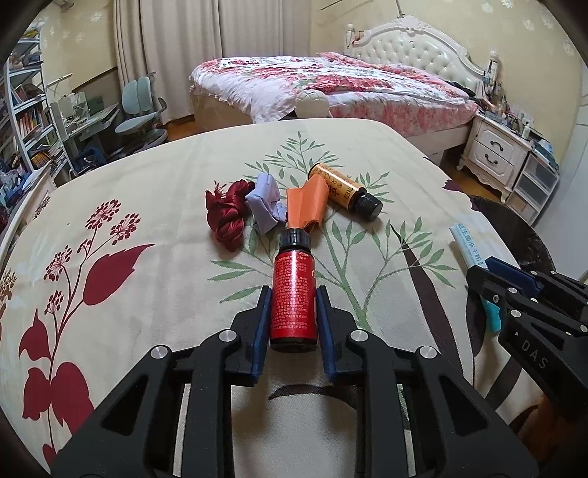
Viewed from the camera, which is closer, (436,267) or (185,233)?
(436,267)

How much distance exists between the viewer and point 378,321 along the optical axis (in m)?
0.123

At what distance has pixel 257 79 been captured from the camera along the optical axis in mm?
713

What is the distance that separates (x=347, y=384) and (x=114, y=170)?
0.413 meters

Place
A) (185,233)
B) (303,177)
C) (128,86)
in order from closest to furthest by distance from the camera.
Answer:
(185,233) < (303,177) < (128,86)

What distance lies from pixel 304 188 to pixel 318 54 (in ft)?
8.609

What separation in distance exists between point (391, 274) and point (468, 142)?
6.369 ft

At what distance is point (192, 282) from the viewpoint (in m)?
0.142

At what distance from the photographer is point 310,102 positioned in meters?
0.502

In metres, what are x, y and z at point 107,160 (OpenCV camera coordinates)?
(-1.970, -0.807, 1.680)

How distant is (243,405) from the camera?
9.1 cm

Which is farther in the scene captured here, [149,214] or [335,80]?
[335,80]

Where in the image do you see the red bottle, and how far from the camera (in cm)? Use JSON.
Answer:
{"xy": [294, 291], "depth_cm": 10.5}

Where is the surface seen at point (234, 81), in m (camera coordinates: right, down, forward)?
(-0.275, -0.707, 0.824)

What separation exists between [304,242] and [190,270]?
8.5 centimetres

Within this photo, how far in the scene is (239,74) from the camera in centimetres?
89.9

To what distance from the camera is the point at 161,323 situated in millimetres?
120

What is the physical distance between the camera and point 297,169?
23.5 cm
